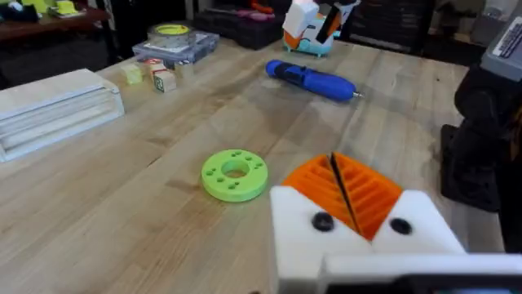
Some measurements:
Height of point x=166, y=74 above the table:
3.1 centimeters
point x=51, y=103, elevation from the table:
4.4 centimeters
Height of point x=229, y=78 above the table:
0.0 centimeters
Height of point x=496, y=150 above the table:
5.7 centimeters
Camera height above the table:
28.3 centimeters
